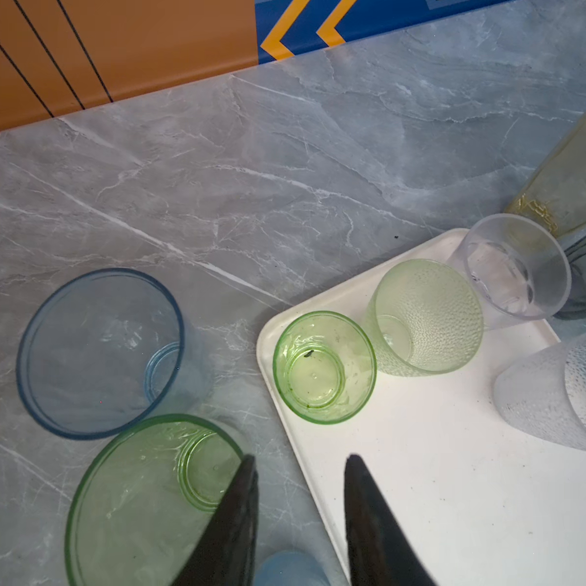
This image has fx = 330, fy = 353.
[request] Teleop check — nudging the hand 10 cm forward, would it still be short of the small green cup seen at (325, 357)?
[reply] Yes.
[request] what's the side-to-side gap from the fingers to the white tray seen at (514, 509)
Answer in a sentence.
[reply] The arm's lateral step to align the jaws with the white tray seen at (514, 509) is 18.2 cm right.
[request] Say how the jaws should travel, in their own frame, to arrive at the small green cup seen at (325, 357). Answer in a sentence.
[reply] Move the gripper 2.4 cm right, 10.4 cm down and 18.5 cm forward.
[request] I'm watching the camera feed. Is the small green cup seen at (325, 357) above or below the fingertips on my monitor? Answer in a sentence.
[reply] In the camera image, the small green cup seen at (325, 357) is above the fingertips.
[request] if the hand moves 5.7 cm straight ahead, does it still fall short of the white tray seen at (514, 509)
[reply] Yes.
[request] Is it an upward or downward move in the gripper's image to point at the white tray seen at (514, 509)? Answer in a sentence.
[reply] In the wrist camera frame, the gripper points at the white tray seen at (514, 509) by going down.
